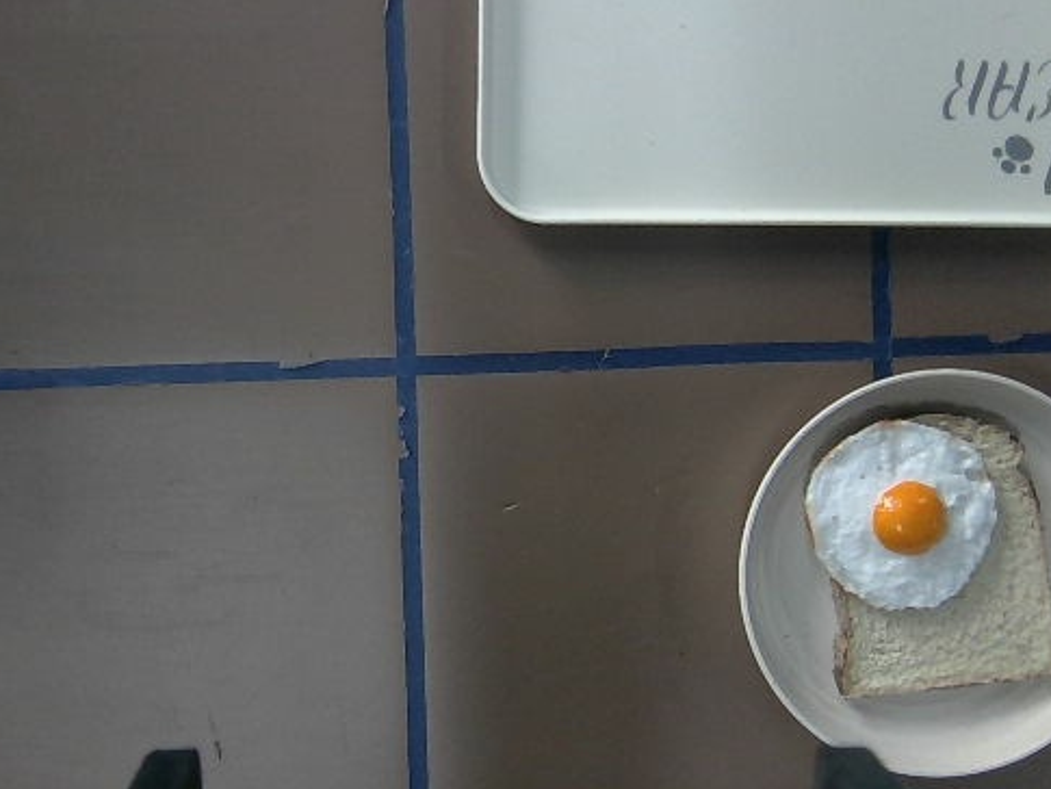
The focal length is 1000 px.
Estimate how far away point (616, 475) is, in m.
0.510
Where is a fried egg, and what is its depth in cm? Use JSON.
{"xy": [900, 497], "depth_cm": 47.8}
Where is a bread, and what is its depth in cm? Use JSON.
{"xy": [991, 636], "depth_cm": 49.5}
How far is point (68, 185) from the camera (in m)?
0.506
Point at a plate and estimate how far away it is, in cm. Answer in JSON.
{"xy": [971, 729], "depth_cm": 50.3}
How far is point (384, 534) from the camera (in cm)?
51.3
